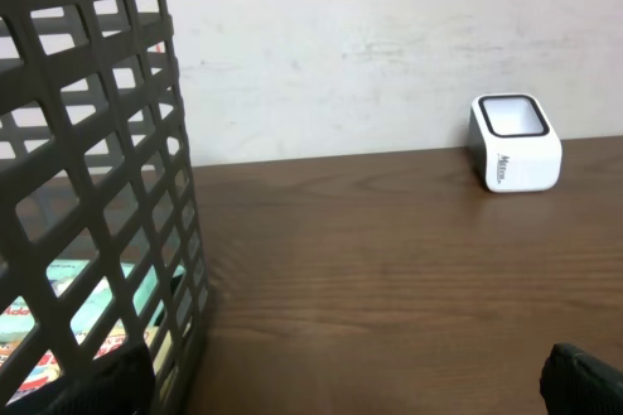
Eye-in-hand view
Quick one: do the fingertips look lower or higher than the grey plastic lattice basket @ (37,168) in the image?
Lower
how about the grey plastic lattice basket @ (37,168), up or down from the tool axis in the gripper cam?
Up
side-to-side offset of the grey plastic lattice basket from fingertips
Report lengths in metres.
Left 0.094 meters
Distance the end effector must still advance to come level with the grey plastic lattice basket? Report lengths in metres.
0.048 meters
